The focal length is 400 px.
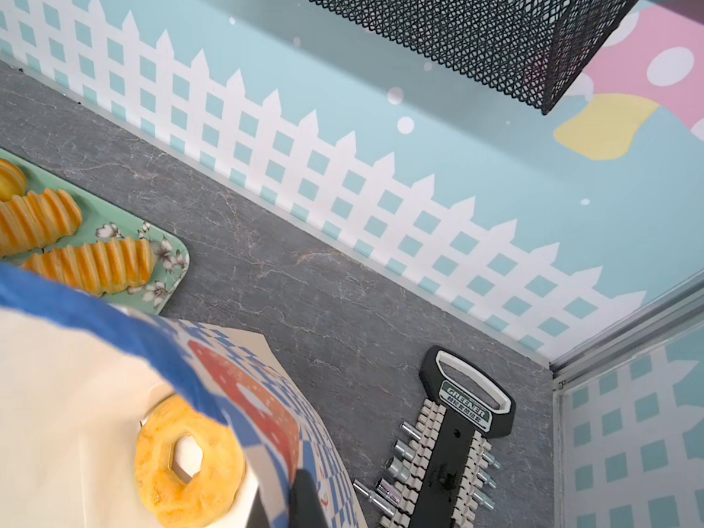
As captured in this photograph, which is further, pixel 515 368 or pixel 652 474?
pixel 515 368

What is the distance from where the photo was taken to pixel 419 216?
1.977 feet

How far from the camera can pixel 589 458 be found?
1.916 ft

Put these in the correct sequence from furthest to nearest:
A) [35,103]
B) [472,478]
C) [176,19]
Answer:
[35,103], [176,19], [472,478]

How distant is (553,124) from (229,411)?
0.512 metres

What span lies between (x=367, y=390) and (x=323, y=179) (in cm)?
29.5

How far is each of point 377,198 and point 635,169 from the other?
0.292m

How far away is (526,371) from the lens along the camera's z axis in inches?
25.02

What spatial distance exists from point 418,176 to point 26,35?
0.688m

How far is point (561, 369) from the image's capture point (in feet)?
2.211

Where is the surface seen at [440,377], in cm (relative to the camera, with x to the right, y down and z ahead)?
(11.1, 14.0, 54.8)

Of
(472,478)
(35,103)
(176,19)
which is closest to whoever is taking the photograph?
(472,478)

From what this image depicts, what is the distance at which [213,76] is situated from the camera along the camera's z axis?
1.830ft

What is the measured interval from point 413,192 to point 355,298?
163mm

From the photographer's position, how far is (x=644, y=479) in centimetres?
50.6

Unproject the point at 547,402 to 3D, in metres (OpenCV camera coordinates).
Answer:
(0.270, 0.185, 0.616)

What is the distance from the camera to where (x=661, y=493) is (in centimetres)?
48.0

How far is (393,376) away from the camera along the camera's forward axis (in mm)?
538

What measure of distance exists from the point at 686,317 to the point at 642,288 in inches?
2.01

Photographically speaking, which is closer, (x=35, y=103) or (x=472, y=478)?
(x=472, y=478)

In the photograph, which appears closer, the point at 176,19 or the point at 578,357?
the point at 176,19

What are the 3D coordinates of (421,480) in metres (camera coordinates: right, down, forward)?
(0.073, 0.227, 0.460)

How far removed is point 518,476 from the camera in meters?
0.526
